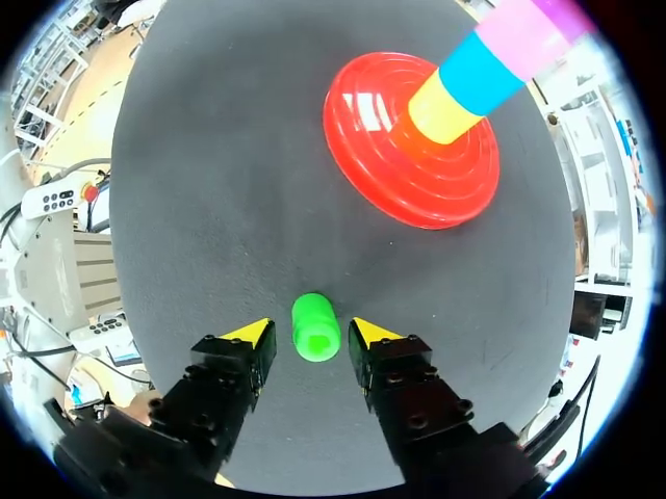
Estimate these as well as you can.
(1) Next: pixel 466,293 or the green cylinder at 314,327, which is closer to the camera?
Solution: The green cylinder at 314,327 is the nearer one.
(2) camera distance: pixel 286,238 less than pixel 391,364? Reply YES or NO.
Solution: NO
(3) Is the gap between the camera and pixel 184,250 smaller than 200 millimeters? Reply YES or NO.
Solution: YES
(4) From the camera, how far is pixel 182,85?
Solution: About 143 millimeters from the camera.
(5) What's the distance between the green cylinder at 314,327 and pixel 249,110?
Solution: Best guess: 164 millimeters.
